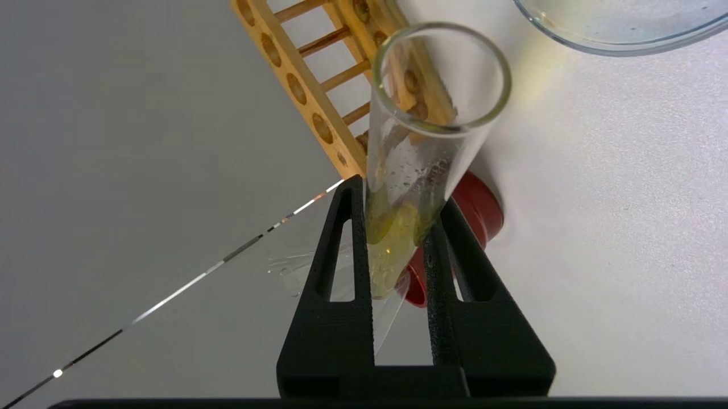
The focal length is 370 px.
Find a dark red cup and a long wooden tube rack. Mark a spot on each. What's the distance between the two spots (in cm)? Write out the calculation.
Dark red cup: pixel (484, 211), depth ≈ 27.3 cm
Long wooden tube rack: pixel (296, 85), depth ≈ 24.0 cm
Gap across the image ≈ 15.8 cm
Depth gap = 27.3 − 24.0 = 3.3 cm
Straight-line distance = √(gap across the image² + depth gap²) = √(15.8² + 3.3²) = 16.1 cm
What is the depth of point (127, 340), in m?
0.367
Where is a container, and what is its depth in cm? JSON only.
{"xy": [614, 48], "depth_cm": 11.9}
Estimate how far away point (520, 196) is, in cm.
25.7
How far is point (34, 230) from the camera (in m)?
0.345
